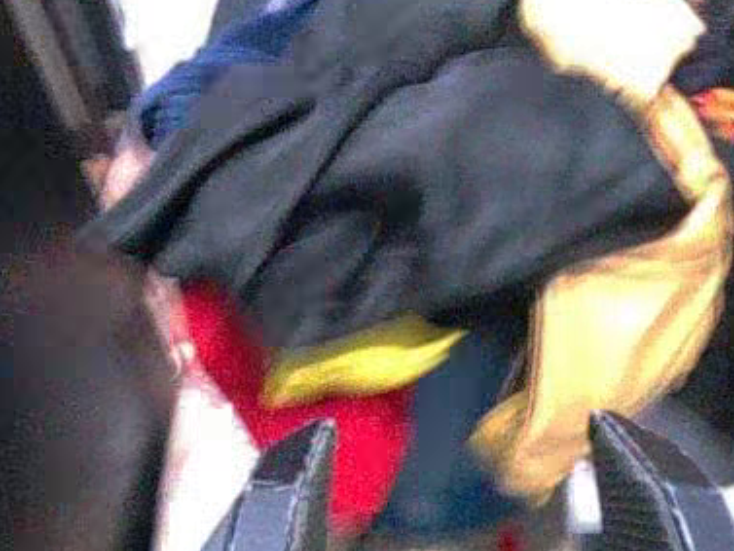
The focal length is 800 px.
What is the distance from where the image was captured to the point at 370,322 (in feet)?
0.909

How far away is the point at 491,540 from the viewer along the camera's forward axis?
55.9 cm

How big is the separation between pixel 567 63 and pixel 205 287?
166 mm

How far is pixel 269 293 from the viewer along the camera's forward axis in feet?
0.943

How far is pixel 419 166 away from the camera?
10.78 inches

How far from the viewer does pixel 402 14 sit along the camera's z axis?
0.373 metres

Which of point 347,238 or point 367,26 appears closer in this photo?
point 347,238

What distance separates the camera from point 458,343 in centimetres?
29.9

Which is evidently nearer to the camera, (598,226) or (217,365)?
(598,226)

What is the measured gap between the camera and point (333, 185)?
281 mm

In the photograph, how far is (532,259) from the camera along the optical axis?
10.36 inches

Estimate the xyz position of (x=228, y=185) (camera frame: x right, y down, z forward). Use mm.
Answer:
(-53, -34, 309)

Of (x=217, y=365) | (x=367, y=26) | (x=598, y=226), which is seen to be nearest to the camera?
(x=598, y=226)

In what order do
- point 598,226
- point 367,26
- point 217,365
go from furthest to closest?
point 367,26 → point 217,365 → point 598,226

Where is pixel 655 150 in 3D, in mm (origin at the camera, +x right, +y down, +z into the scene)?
(98, -42, 275)

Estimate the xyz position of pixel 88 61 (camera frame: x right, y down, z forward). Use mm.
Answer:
(-420, -321, 1223)

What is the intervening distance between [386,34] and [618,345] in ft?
0.601

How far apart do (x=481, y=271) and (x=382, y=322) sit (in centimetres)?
3.9

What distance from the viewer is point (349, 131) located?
0.964 feet

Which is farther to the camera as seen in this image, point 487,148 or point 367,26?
point 367,26

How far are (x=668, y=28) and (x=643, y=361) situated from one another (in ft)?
0.449

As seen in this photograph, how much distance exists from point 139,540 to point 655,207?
1.800ft

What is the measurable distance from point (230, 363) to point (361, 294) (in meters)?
0.068
